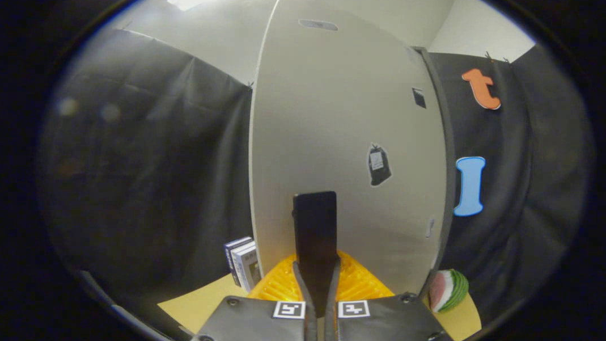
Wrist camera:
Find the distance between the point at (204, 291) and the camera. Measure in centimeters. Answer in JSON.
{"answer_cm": 54.7}
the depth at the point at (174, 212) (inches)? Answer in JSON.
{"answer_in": 25.2}
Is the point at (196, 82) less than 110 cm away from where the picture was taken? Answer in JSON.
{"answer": true}
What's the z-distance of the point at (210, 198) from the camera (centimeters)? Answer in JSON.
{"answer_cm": 80.8}
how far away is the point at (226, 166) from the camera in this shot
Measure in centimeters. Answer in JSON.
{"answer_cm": 90.4}
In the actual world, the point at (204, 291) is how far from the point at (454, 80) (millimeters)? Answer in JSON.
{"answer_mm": 1626}
